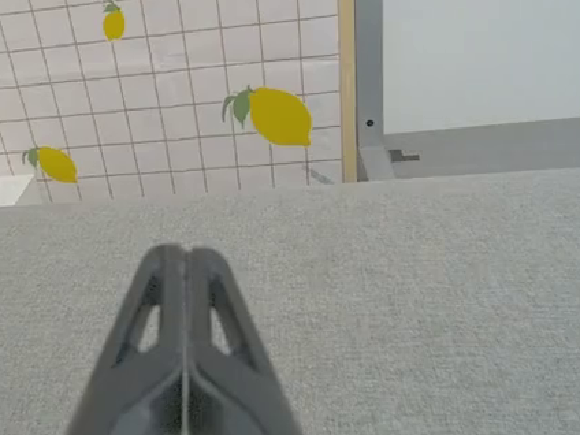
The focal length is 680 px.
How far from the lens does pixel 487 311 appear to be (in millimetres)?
313

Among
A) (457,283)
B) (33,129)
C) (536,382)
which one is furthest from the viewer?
(33,129)

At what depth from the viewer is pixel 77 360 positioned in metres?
0.291

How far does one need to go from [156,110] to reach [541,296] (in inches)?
27.19

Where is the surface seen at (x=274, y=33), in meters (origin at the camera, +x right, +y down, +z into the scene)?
(-0.020, -0.235, 0.867)

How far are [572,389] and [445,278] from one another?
7.9 centimetres

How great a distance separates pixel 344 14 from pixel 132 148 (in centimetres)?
34.1

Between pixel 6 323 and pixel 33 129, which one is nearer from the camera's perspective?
pixel 6 323

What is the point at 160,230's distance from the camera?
1.301 feet

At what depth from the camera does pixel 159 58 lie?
2.882 feet

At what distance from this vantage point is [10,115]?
3.010 ft

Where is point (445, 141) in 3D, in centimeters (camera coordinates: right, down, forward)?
(24.6, -12.4, 115.7)

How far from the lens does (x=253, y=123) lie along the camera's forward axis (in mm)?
932

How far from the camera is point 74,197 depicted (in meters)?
0.987

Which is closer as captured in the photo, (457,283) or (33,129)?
(457,283)

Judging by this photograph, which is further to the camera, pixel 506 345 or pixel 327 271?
pixel 327 271

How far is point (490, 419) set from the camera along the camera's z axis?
26.0 centimetres

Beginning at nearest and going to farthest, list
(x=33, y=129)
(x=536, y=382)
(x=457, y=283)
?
(x=536, y=382) < (x=457, y=283) < (x=33, y=129)

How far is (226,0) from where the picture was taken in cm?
84.1

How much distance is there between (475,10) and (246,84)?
375mm

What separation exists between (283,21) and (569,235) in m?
0.571

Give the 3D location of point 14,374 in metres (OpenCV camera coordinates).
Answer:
(-0.122, 0.070, 0.285)

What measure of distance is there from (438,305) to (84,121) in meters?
0.725
